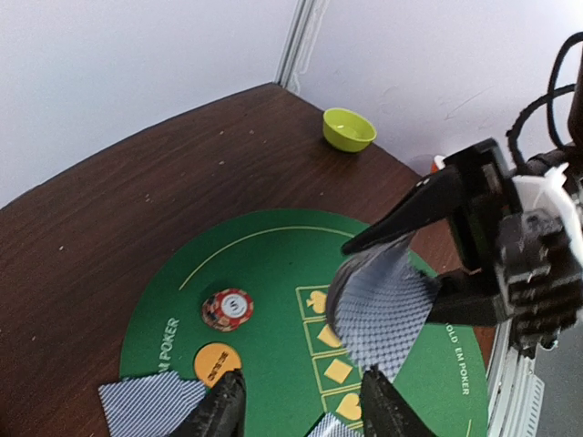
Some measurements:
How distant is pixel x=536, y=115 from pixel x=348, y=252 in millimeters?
594mm

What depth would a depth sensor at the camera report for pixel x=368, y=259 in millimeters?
128mm

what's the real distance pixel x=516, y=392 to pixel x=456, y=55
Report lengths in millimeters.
637mm

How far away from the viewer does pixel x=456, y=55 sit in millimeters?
505mm

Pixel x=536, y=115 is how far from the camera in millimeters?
468mm

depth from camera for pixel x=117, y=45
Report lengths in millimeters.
343mm

